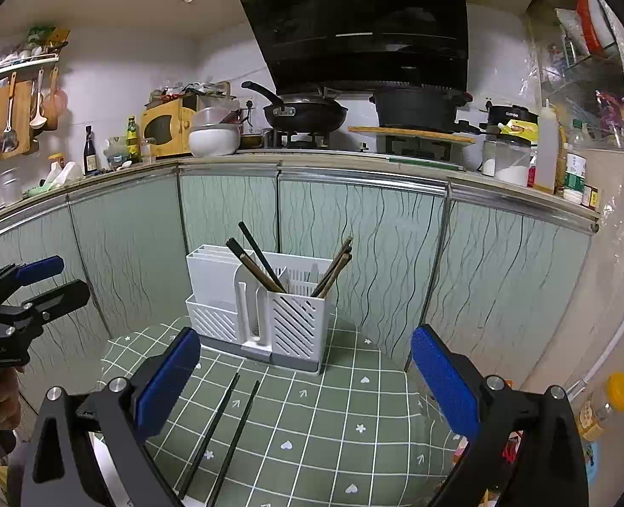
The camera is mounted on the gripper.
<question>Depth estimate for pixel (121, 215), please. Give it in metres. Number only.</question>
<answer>0.690</answer>
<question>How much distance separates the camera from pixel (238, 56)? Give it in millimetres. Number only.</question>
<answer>1172</answer>
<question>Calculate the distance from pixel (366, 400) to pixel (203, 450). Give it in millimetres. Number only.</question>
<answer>259</answer>
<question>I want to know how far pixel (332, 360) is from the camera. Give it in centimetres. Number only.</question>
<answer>45.0</answer>
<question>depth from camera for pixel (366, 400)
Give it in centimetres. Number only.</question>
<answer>36.4</answer>
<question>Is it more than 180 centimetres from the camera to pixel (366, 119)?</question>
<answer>no</answer>
